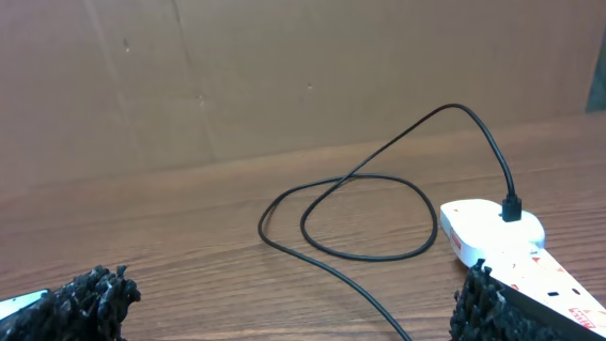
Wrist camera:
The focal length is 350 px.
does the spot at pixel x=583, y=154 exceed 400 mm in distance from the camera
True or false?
True
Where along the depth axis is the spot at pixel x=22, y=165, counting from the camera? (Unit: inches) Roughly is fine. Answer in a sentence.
Relative to the camera, the spot at pixel x=22, y=165 sits at a depth of 26 in.
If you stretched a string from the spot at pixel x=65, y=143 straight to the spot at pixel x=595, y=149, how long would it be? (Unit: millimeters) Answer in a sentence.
Taking depth into account, the spot at pixel x=65, y=143 and the spot at pixel x=595, y=149 are 872 mm apart.
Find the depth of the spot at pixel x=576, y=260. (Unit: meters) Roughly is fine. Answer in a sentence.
Measured from the camera, the spot at pixel x=576, y=260 is 0.32 m away.
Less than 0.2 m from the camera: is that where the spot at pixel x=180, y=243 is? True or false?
False
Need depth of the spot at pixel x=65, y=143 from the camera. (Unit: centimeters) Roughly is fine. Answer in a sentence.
Measured from the camera, the spot at pixel x=65, y=143 is 63 cm away.
